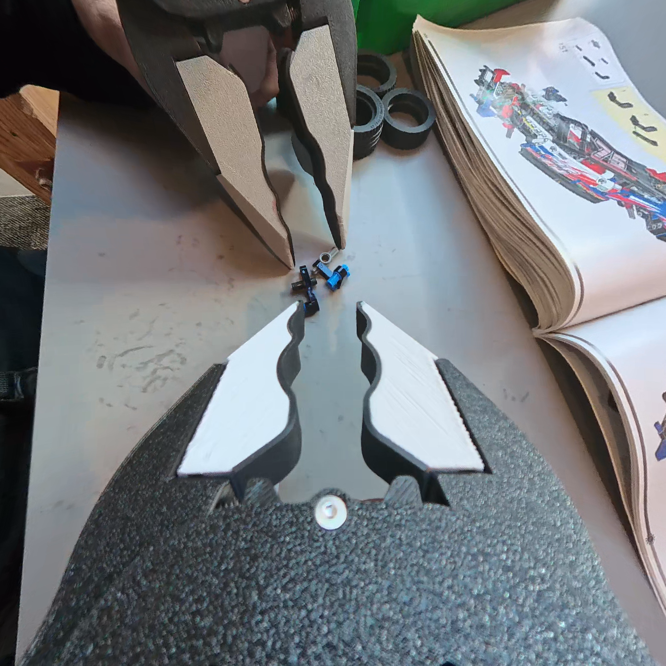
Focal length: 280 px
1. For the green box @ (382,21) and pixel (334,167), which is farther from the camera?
The green box @ (382,21) sits farther back.
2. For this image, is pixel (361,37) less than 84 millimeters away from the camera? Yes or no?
No
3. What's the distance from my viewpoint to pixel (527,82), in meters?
It's roughly 0.220 meters from the lens.
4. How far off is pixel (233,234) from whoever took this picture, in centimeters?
18.5 centimeters from the camera.
